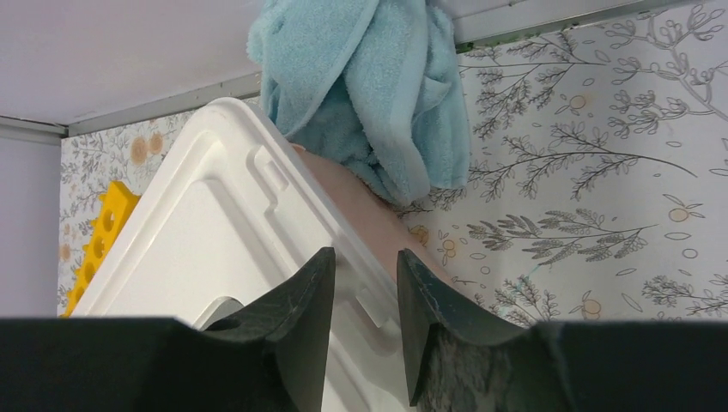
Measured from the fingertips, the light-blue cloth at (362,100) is 12 cm away.
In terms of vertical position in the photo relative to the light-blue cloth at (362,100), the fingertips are further down.
